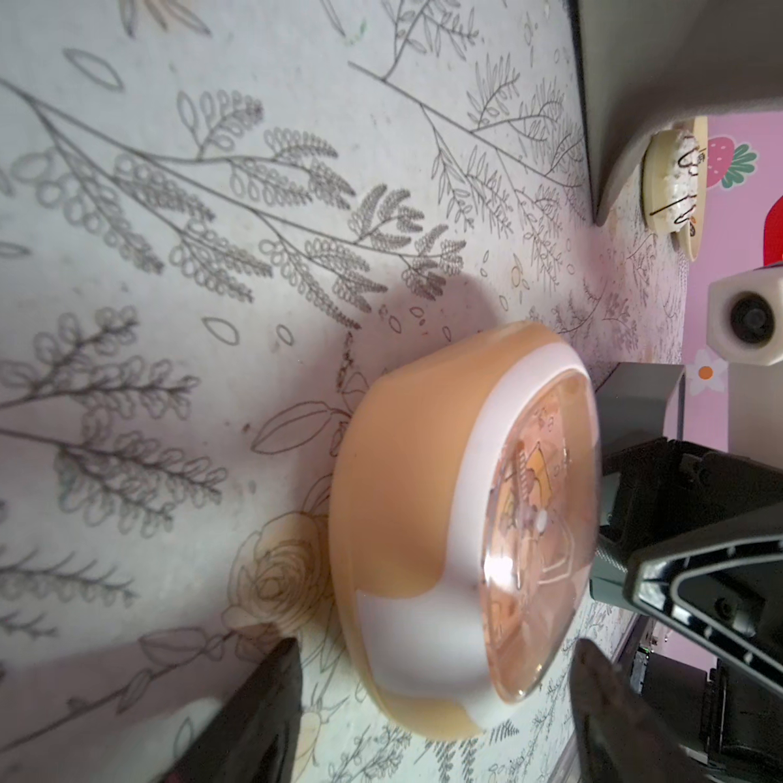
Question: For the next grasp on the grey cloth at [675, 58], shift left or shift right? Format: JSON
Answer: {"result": "right"}

